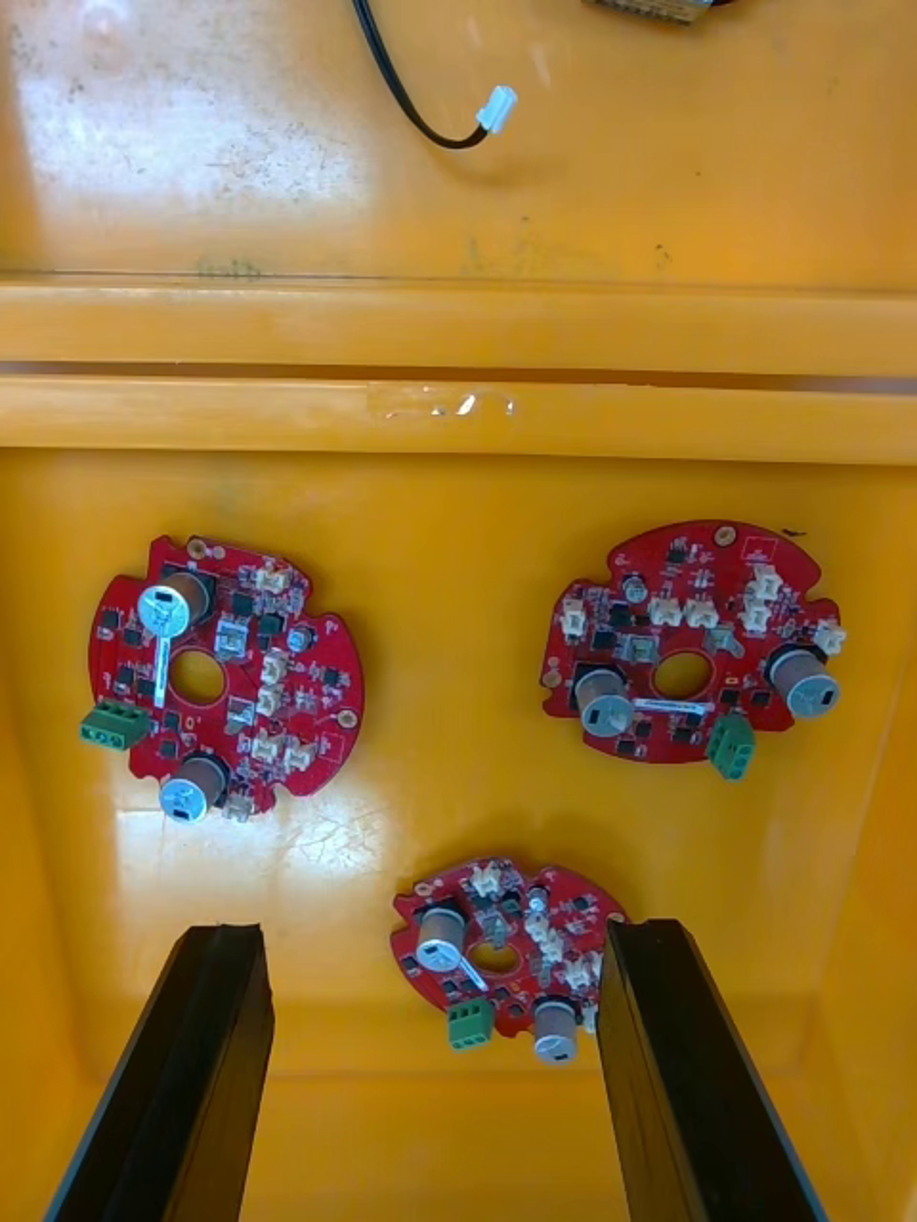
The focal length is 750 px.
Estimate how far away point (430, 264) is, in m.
0.208
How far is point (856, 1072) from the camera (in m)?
0.281
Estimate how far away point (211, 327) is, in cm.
15.1
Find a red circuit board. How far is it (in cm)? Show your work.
Location: (323, 694)
Edges: (94, 621), (358, 727)
Apparent size = √((358 - 94)² + (727 - 621)²) = 284 px
Actual size ≈ 9.1 cm
Distance = focal length · actual size / apparent size = 750 · 9.1 / 284 = 24.0 cm
